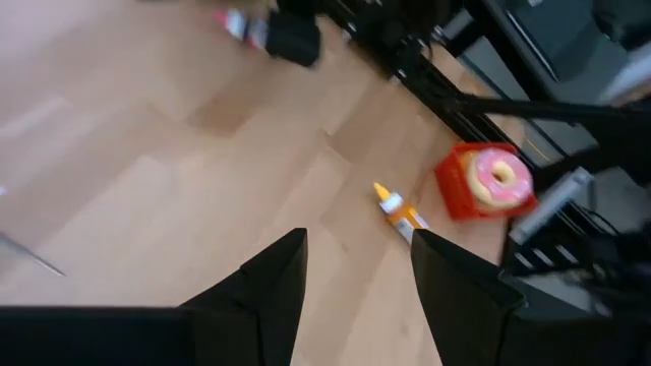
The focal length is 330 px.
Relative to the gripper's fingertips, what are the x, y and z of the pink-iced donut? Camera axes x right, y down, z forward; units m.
0.223, -0.032, 0.339
